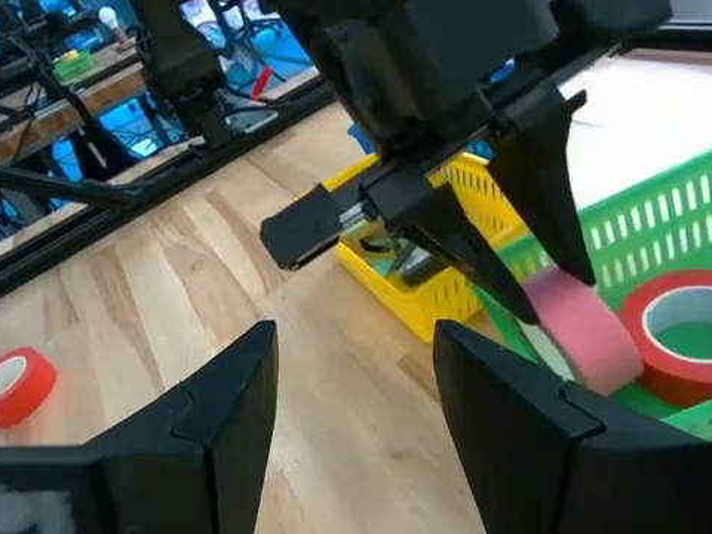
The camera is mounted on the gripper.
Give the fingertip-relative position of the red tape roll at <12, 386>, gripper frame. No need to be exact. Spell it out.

left by two hundred forty-six millimetres, down by one hundred sixty millimetres, forward by two hundred thirteen millimetres

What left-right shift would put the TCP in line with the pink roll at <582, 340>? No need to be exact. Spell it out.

right by ninety-eight millimetres

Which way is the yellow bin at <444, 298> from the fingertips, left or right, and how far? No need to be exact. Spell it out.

right by fifty-six millimetres

